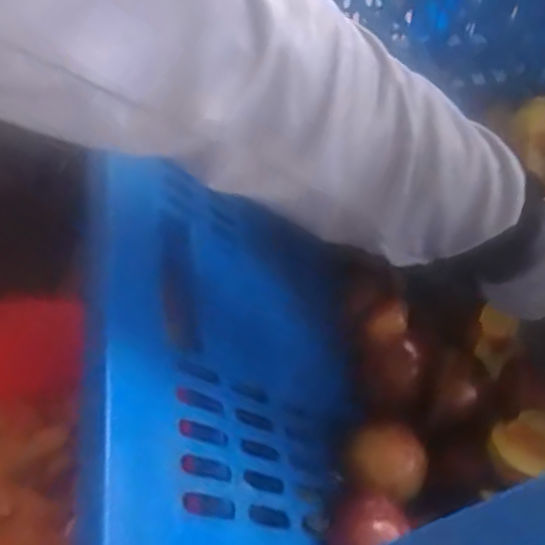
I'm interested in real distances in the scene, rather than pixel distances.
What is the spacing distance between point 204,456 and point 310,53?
182 millimetres

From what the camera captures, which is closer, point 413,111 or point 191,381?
point 413,111

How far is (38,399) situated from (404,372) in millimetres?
268

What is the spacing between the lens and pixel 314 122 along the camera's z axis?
265mm

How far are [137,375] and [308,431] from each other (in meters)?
0.128

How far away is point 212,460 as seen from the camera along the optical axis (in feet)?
1.017

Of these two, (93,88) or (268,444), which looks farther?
(268,444)

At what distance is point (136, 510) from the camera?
10.28 inches

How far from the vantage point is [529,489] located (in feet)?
0.547

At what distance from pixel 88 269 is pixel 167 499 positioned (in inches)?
4.09

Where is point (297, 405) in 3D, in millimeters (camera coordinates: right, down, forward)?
(16, 74, 391)

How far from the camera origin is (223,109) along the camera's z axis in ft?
0.779

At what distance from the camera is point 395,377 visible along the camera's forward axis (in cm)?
44.9

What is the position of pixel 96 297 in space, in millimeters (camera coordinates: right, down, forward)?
(-78, 9, 303)

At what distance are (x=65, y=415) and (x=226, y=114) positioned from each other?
34.4 centimetres

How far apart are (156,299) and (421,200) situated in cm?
14.0

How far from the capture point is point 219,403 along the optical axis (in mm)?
332

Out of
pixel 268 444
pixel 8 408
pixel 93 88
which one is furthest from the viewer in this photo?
pixel 8 408

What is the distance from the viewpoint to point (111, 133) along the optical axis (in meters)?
0.227

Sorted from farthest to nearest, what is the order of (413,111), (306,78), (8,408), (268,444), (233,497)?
(8,408)
(268,444)
(233,497)
(413,111)
(306,78)

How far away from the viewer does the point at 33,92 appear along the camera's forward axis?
0.679 feet

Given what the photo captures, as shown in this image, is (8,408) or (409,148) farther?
(8,408)

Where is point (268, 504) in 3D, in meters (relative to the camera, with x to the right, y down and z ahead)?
(0.000, 0.106, 0.327)
